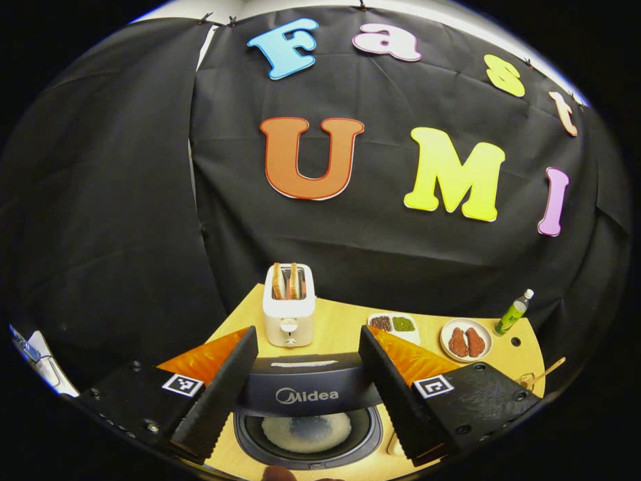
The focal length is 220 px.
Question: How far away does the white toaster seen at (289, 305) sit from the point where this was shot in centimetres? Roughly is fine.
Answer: Around 42 cm.

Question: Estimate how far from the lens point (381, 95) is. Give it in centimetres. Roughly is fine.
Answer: Around 49 cm.

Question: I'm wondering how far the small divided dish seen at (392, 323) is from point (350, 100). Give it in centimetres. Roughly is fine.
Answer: Around 75 cm.

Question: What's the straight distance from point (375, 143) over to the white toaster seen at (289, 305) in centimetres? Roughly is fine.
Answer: Around 53 cm.

